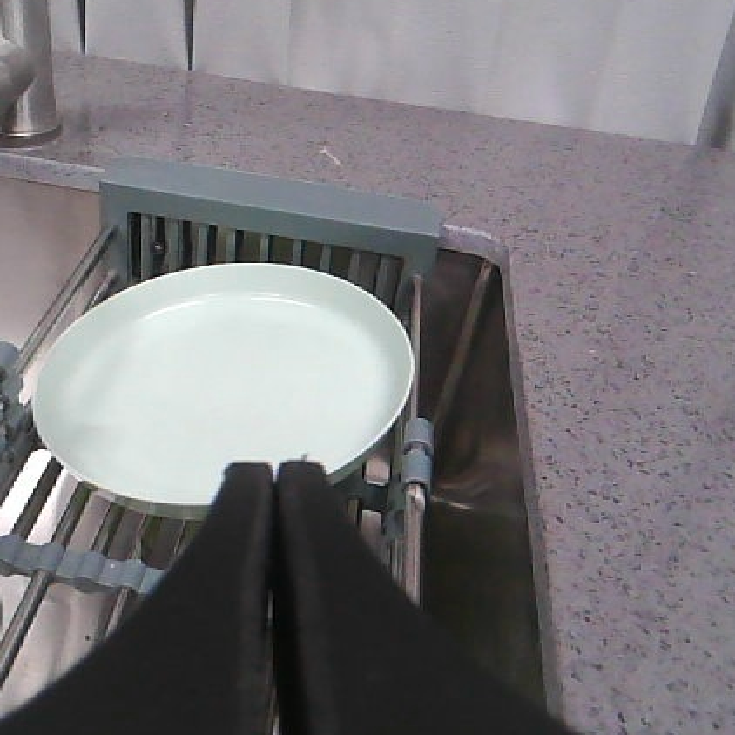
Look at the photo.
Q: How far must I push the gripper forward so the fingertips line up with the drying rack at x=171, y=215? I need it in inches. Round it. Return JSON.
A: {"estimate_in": 15}
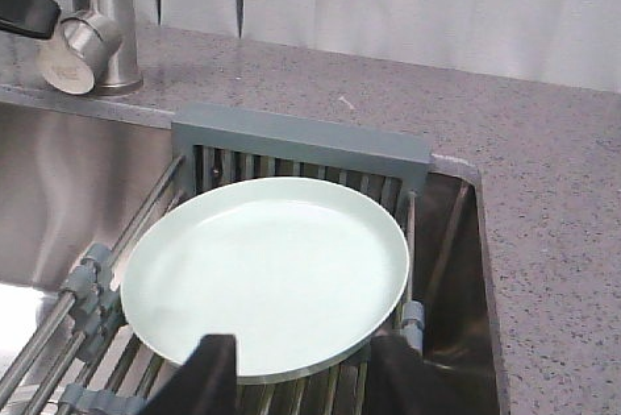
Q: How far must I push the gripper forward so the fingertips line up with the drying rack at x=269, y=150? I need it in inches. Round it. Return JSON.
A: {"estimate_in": 15}
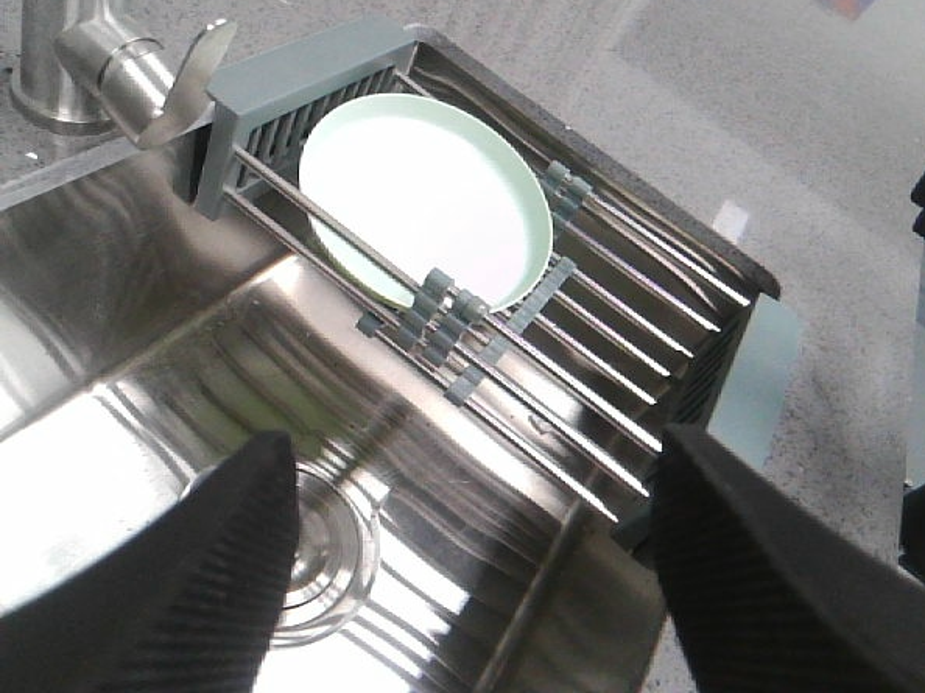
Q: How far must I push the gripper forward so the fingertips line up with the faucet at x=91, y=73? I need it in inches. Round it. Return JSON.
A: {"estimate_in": 11}
